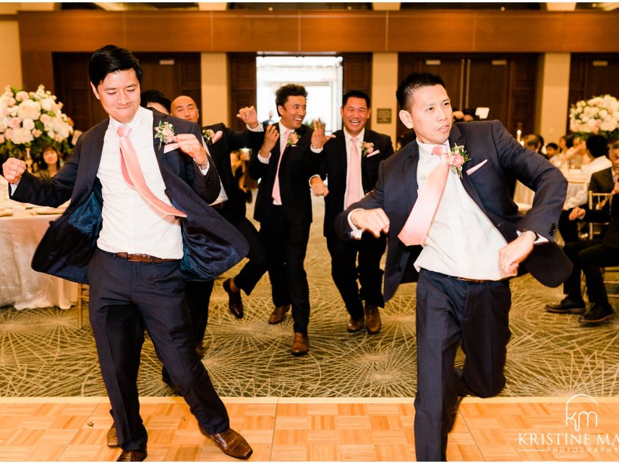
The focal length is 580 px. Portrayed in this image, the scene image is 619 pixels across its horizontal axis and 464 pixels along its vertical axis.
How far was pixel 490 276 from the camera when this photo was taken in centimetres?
223

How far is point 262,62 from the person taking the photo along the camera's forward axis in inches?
500

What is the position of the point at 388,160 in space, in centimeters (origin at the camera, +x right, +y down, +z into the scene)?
(34, -30, 247)

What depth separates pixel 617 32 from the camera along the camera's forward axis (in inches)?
452

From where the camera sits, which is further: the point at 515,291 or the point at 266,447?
the point at 515,291

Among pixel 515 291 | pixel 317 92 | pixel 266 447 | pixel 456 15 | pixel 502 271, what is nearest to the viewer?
pixel 502 271

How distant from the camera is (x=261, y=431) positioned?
2.90m

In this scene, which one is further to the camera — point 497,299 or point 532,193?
point 532,193

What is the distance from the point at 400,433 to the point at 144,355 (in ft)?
6.46

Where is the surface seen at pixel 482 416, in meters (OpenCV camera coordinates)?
(0.90, 0.96, 3.02)

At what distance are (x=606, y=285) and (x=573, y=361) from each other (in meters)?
2.30

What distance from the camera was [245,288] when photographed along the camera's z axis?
4.60 meters

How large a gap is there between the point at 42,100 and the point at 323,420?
14.0ft

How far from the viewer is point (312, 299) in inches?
210

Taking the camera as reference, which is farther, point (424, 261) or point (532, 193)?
point (532, 193)

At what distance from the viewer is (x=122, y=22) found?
1188 cm

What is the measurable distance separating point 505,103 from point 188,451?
11.2 meters

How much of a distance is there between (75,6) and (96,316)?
11.5m

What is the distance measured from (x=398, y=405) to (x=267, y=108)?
11.4m

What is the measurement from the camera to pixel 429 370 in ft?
7.26

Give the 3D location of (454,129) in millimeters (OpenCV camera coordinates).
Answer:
(575, -406, 2313)

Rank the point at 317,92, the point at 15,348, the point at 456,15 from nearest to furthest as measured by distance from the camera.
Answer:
the point at 15,348
the point at 456,15
the point at 317,92

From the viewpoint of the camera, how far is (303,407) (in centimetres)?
317
